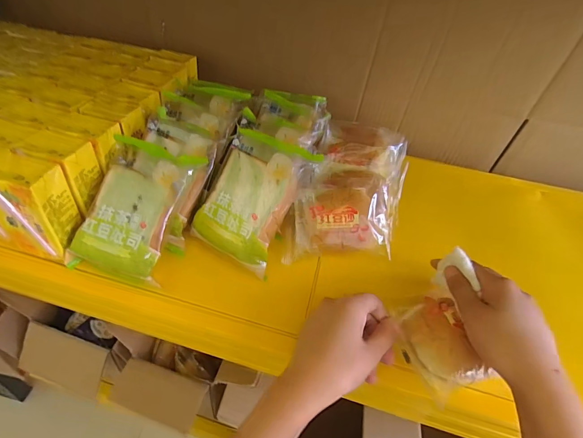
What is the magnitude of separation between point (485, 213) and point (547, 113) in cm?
17.7

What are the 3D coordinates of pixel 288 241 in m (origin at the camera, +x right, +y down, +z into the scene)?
(-0.006, 0.026, 0.398)

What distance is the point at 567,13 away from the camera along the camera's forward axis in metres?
0.453

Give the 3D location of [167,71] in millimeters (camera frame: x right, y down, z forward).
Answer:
(-186, -218, 488)

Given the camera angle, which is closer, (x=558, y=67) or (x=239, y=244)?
(x=239, y=244)

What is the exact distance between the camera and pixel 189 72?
1.751 feet

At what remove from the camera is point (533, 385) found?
0.253 m

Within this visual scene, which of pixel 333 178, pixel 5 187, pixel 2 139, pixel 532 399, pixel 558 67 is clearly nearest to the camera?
pixel 532 399

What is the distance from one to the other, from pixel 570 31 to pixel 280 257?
1.540 feet

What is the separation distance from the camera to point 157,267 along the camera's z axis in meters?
0.368

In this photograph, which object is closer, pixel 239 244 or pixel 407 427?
pixel 239 244

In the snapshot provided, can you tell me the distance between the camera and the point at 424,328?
0.321 m

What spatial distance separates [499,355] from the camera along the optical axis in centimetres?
27.4

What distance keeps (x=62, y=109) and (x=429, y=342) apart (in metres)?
0.470

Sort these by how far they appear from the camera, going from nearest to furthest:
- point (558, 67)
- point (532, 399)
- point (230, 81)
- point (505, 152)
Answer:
point (532, 399), point (558, 67), point (505, 152), point (230, 81)

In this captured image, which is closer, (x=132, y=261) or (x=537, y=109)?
(x=132, y=261)

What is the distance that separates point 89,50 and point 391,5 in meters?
0.466

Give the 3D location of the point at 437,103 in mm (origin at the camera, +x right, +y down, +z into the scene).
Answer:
(230, -184, 568)

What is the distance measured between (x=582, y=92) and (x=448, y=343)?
0.452 m

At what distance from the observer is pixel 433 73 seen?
535 millimetres

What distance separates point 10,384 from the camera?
0.828 m

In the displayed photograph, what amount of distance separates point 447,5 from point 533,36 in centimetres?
11.6

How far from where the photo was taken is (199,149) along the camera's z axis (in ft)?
1.252
